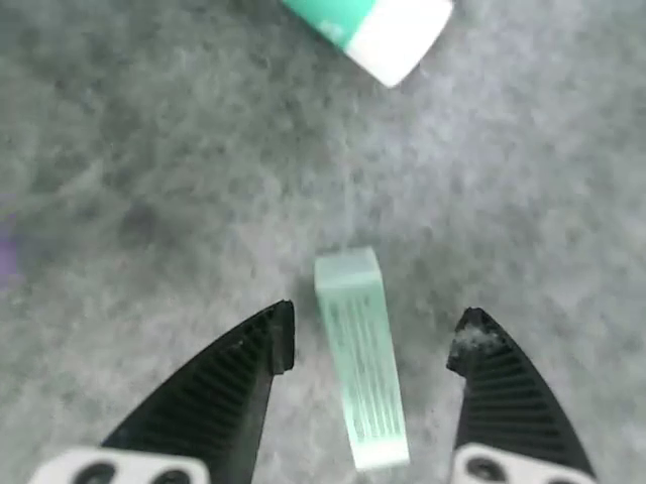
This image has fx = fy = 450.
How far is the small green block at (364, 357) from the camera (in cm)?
11.8
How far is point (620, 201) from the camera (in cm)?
11.9
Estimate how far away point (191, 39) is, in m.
0.11
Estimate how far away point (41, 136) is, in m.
0.11
